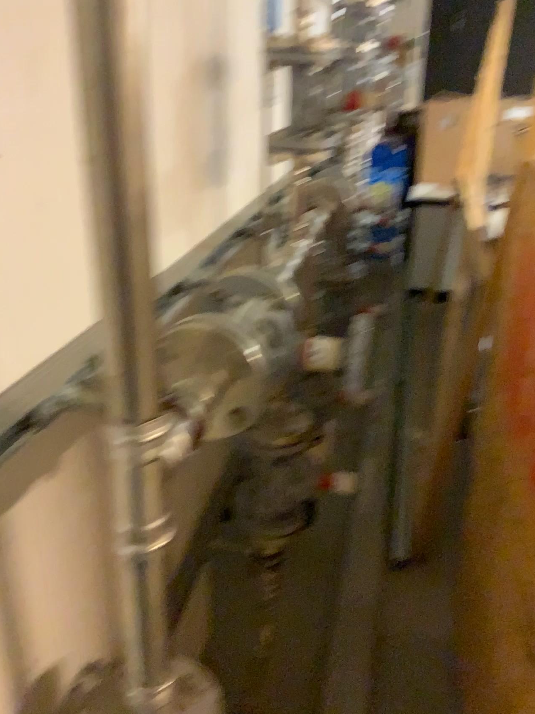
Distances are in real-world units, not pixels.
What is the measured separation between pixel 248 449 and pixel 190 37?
85cm

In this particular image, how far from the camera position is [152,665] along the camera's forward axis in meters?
0.98

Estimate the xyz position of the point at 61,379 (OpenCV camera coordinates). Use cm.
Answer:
(-25, 3, 82)

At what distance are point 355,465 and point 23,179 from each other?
85.1 inches

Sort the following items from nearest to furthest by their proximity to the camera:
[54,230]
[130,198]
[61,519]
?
[130,198], [54,230], [61,519]

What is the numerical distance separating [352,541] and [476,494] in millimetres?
959

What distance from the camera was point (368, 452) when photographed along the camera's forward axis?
2.83 meters

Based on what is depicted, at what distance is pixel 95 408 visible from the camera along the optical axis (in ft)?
2.84

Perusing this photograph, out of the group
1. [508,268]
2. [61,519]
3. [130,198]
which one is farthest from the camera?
[508,268]

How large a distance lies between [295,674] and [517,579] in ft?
3.35

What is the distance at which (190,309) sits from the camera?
102 centimetres

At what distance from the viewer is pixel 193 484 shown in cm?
144

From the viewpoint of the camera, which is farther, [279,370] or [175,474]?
[175,474]

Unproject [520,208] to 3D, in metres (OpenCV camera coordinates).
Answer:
(0.50, -0.30, 1.34)

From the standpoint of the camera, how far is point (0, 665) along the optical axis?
831 mm

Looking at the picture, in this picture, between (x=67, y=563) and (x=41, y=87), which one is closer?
(x=41, y=87)

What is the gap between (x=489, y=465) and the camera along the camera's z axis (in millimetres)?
1388

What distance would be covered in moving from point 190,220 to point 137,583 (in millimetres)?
719

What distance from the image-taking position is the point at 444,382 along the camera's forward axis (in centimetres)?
212

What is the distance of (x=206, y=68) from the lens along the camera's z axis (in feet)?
4.89

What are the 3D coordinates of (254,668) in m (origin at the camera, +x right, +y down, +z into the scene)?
(-0.04, 0.89, 1.97)

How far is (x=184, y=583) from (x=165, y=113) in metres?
1.01

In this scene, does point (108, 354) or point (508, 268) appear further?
point (508, 268)
